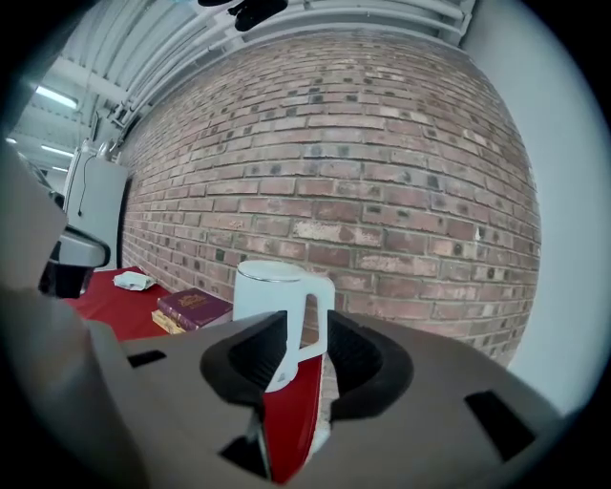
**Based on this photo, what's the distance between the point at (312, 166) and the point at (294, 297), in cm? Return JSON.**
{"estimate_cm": 34.1}

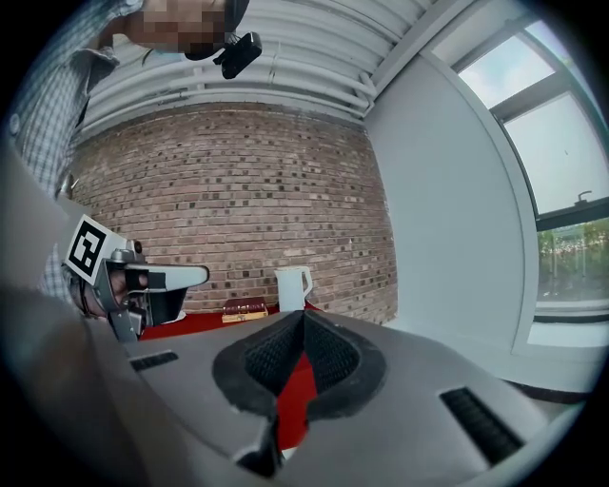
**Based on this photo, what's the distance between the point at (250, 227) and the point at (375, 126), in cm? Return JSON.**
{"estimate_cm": 170.5}

